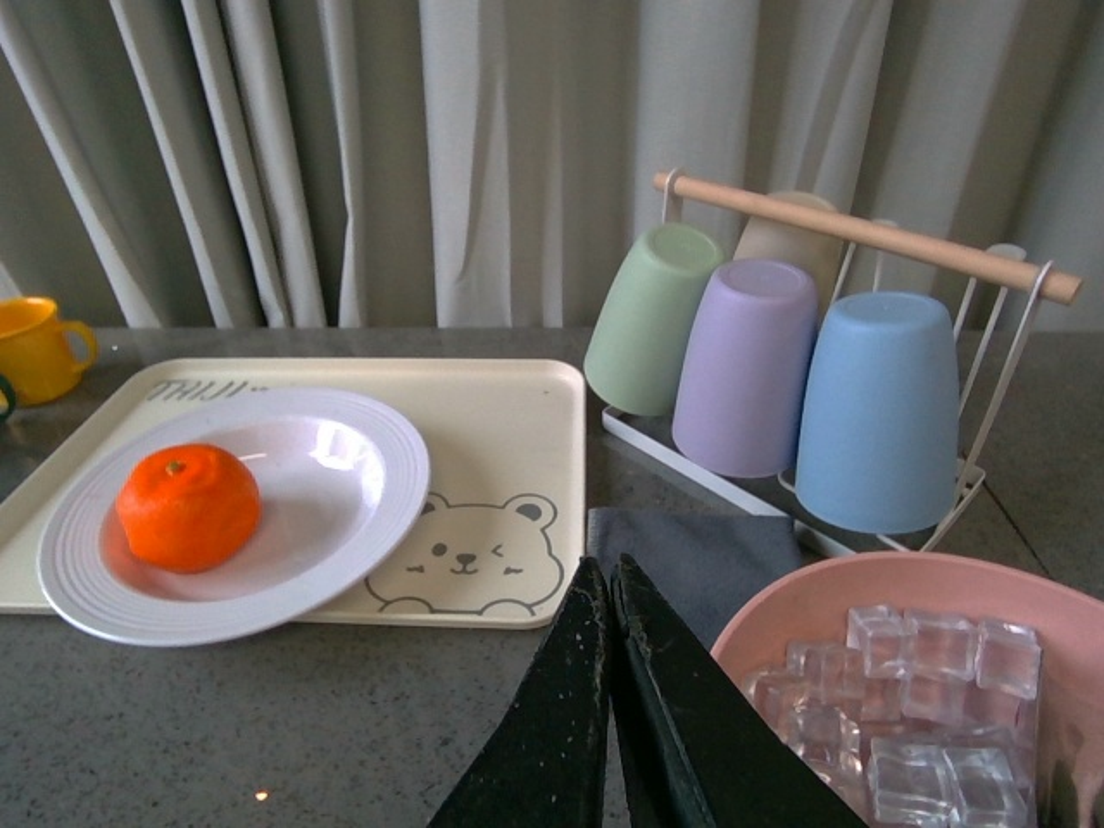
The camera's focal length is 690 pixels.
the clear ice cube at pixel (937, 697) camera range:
27 centimeters
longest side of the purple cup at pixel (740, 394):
11 centimeters
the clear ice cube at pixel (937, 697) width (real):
2 centimeters
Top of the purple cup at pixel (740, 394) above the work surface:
16 centimeters
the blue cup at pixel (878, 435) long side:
12 centimeters
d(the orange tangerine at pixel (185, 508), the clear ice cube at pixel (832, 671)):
32 centimeters
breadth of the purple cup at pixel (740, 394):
6 centimeters
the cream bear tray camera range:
42 centimeters
